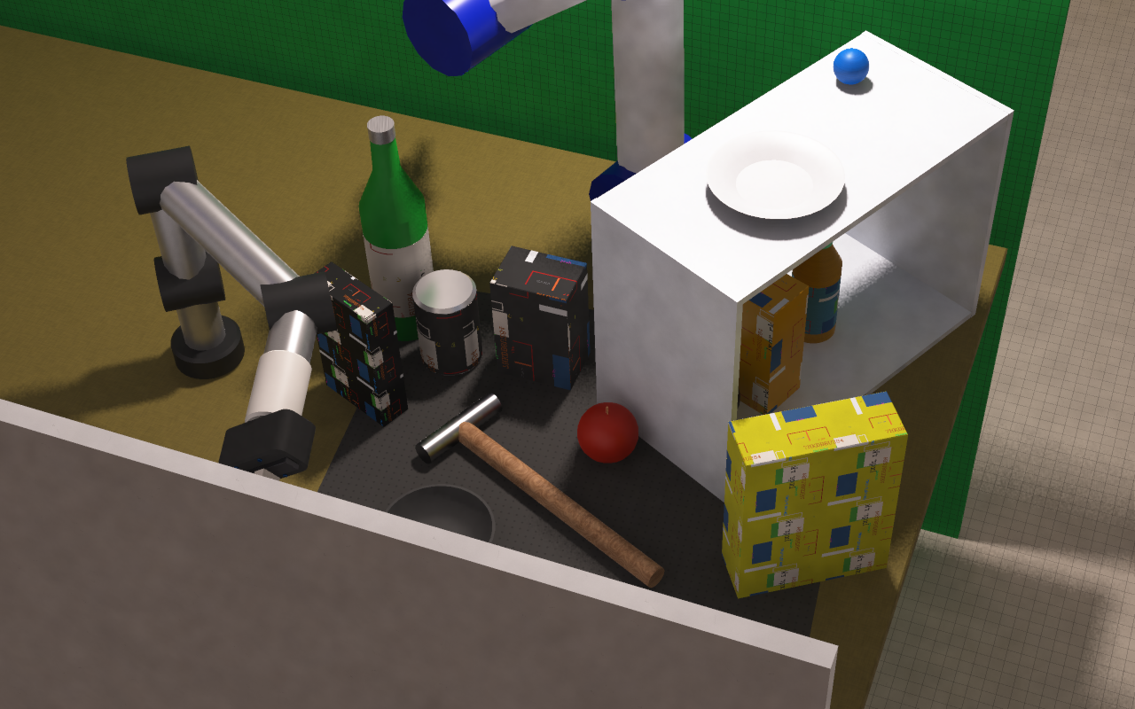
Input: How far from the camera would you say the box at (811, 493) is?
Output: 168 centimetres
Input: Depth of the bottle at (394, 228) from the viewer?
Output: 194 centimetres
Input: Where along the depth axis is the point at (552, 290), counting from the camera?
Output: 191 centimetres
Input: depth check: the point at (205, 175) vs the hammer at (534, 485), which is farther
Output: the point at (205, 175)
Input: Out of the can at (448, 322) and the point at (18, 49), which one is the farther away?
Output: the point at (18, 49)
